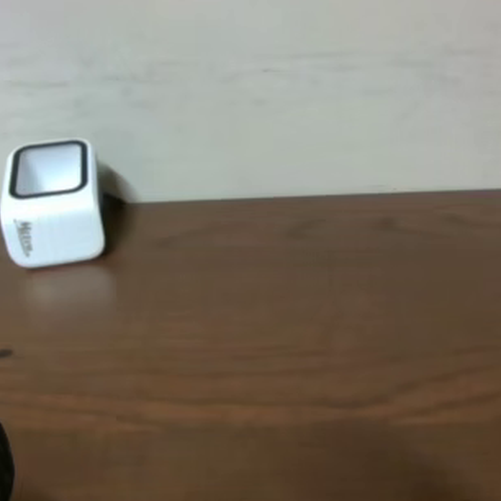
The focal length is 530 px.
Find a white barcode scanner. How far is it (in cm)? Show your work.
Location: (53, 194)
Opposite edges: (0, 210), (99, 196)
Size in the image = sqrt((99 - 0)**2 + (210 - 196)**2) = 100 px
Actual size ~ 8.6 cm
Depth = focal length * actual size / size in the image = 530 * 8.6 / 100 = 45.6 cm
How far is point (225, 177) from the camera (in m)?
0.593
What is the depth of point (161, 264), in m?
0.487
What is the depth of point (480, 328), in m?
0.381
